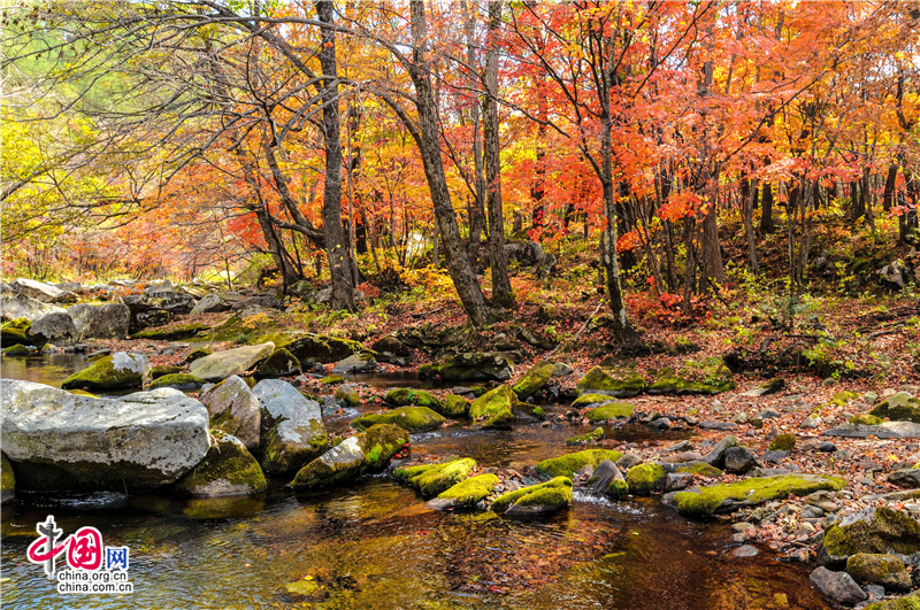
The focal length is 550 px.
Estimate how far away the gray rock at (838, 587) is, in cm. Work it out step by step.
Edge pixels: (818, 567), (856, 603)
Real size ≈ 34.0 cm
Apparent size = √((856 - 818)² + (603 - 567)²) = 52 px
Distance = focal length · real size / apparent size = 550 · 34.0 / 52 = 359.6 cm
